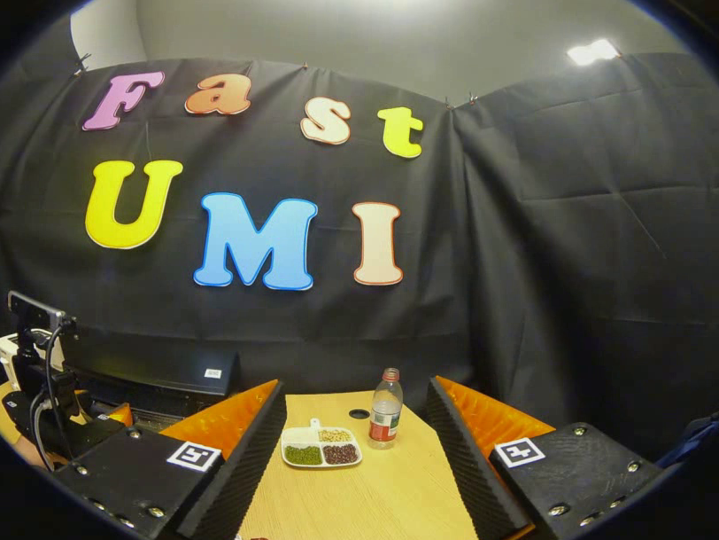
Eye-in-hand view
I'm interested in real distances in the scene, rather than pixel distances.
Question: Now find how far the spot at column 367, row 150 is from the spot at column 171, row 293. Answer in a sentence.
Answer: As the crow flies, the spot at column 171, row 293 to the spot at column 367, row 150 is 81.6 cm.

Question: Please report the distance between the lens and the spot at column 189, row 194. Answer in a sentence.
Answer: From the viewpoint of this photo, the spot at column 189, row 194 is 69.7 cm away.

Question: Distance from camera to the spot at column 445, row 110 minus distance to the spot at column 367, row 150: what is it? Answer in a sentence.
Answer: Subtracting the depth of the spot at column 367, row 150 from that of the spot at column 445, row 110 gives 19.6 cm.

